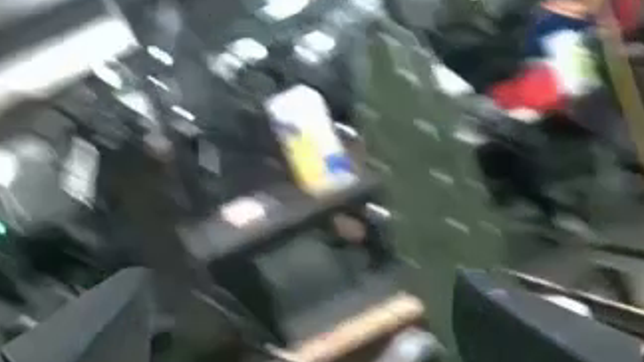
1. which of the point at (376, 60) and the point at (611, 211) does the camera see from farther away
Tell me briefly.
That would be the point at (611, 211).
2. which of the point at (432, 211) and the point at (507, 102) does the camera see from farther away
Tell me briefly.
That would be the point at (507, 102).
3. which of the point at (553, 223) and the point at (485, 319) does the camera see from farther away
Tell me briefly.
That would be the point at (553, 223).
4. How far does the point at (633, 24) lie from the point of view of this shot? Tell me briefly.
The depth is 3.26 m.
